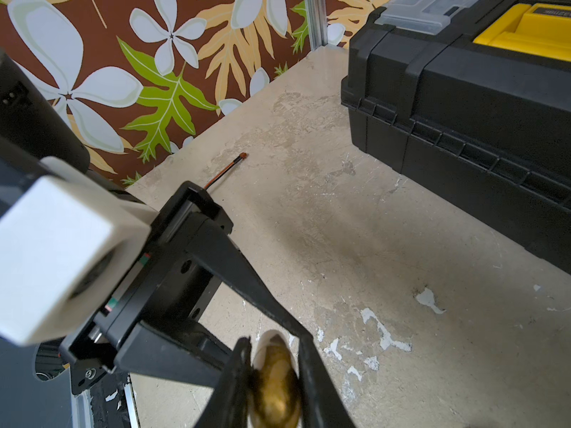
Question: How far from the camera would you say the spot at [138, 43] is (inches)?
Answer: roughly 18.2 inches

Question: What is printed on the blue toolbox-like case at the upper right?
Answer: The case at the upper right is black with a yellow part on top, not blue.

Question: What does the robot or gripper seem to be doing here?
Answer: It seems to be gripping or picking up a small, shiny gold-coloured object.

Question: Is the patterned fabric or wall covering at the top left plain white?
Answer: No, it has flowers and leaves.

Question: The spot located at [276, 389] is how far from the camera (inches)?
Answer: roughly 2.9 inches

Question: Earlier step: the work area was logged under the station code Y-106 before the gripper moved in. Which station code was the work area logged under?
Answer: Y-106

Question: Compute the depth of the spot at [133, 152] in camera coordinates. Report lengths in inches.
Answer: roughly 22.4 inches

